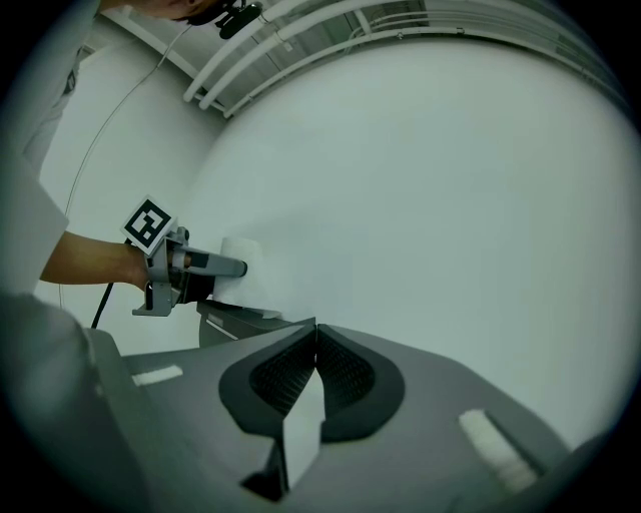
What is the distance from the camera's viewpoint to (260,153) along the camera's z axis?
0.517m

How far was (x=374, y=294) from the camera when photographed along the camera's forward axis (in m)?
0.225

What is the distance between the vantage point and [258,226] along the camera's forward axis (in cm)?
38.8

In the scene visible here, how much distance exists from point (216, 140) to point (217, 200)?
115.2 centimetres

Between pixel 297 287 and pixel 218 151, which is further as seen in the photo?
pixel 218 151

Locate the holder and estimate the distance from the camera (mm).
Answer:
[237, 324], 172 mm

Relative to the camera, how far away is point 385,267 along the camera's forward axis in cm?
22.8

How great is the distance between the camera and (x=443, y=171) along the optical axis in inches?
8.29

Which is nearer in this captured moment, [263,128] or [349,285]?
[349,285]

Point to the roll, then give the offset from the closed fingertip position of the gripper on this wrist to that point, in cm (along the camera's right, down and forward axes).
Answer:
(255, 285), offset (-9.3, -0.4, 11.4)

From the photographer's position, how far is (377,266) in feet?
0.766

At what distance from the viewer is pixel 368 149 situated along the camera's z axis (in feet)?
0.968

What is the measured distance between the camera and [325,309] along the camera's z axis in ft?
0.831

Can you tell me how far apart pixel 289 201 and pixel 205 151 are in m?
1.603

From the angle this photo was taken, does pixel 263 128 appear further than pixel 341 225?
Yes

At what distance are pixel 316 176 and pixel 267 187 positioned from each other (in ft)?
0.558

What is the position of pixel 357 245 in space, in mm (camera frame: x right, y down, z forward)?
(63, -13, 257)

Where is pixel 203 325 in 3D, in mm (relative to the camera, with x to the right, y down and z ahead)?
(-208, 128, 216)

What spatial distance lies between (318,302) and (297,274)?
0.230 feet
